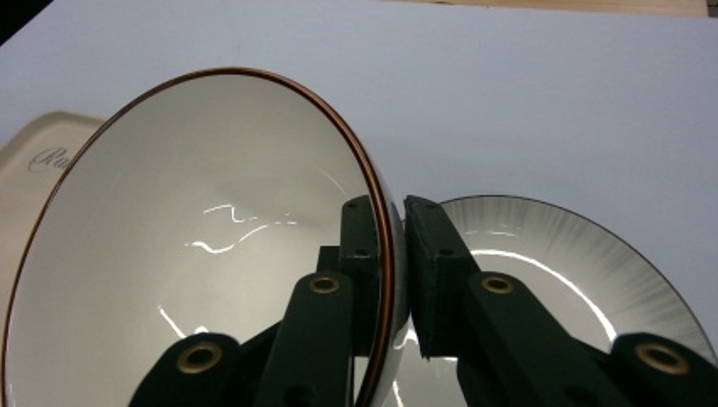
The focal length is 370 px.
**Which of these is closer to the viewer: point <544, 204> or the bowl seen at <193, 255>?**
the bowl seen at <193, 255>

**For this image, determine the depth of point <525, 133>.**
27.9 centimeters

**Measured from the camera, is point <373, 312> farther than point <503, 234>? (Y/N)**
N

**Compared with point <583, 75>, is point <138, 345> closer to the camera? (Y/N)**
Y

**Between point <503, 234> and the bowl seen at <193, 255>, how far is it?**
17.4 centimeters

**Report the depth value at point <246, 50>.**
39.3 centimeters

